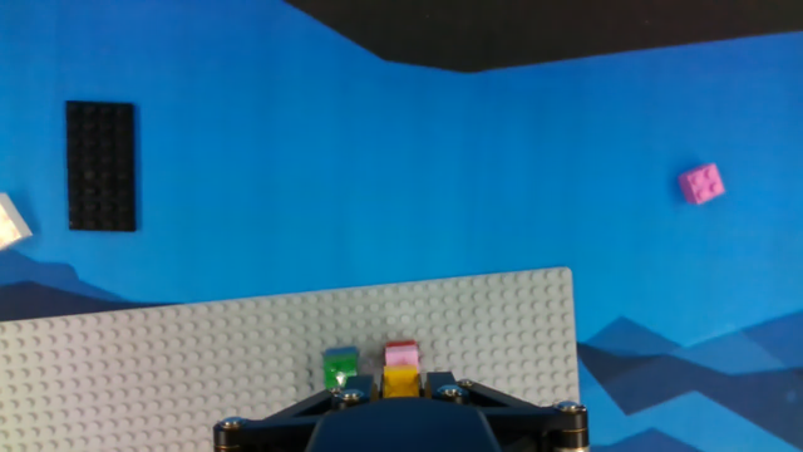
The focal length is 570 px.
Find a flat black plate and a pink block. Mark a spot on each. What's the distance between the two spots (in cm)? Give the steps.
Flat black plate: at (102, 166), depth: about 28.3 cm
Pink block: at (700, 185), depth: about 29.9 cm
Offset in the image plane: about 30.6 cm
Depth offset = 29.9 - 28.3 = 1.6 cm
Distance = sqrt(offset in the image plane^2 + depth offset^2) = sqrt(30.6^2 + 1.6^2) = 30.6 cm
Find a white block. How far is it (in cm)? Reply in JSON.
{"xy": [10, 220], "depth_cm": 27.6}
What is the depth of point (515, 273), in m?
0.30
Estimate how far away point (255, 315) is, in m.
0.30
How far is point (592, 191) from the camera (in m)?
0.30
